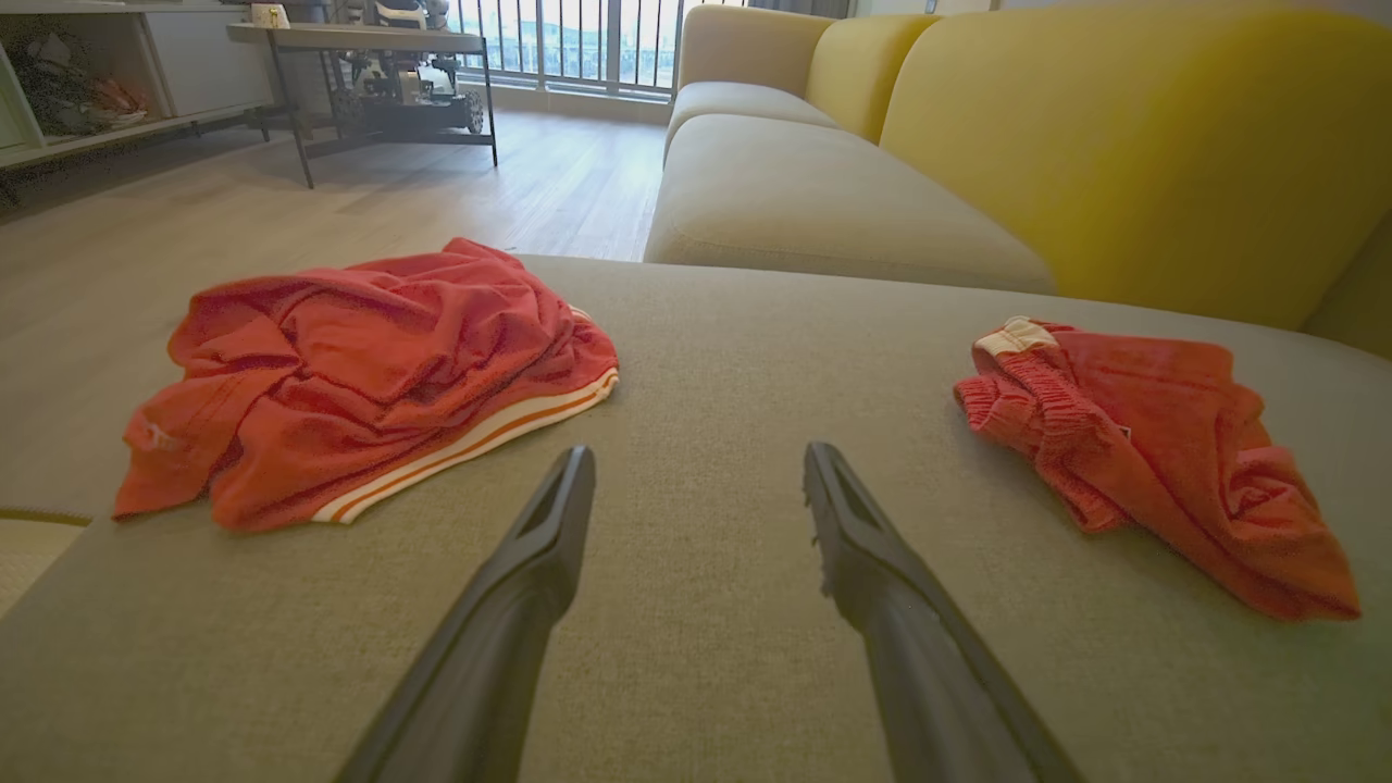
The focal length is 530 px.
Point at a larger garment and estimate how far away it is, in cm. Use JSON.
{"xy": [359, 369], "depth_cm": 24.0}
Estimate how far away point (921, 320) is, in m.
0.396
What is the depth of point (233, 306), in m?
0.263
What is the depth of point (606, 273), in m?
0.442
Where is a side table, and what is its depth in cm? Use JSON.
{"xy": [369, 44], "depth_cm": 151.4}
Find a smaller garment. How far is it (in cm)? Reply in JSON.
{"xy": [1152, 436], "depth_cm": 22.0}
